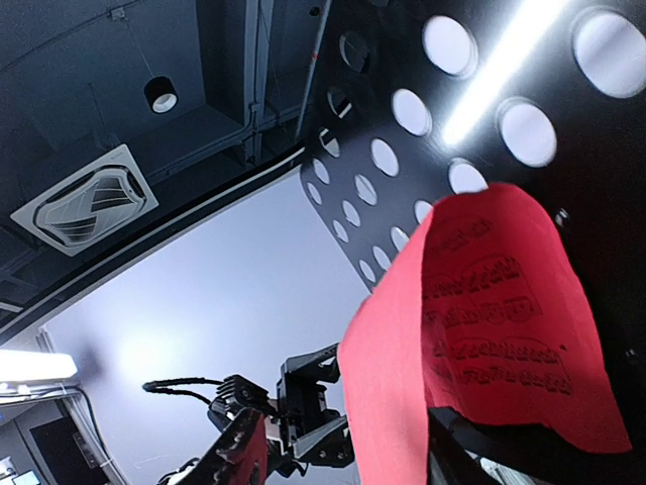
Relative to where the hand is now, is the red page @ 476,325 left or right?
Right.
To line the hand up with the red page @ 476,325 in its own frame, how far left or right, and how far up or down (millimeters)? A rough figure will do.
86 millimetres to the right; 32 millimetres down.
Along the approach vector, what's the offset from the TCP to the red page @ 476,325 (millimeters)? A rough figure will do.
87 millimetres.
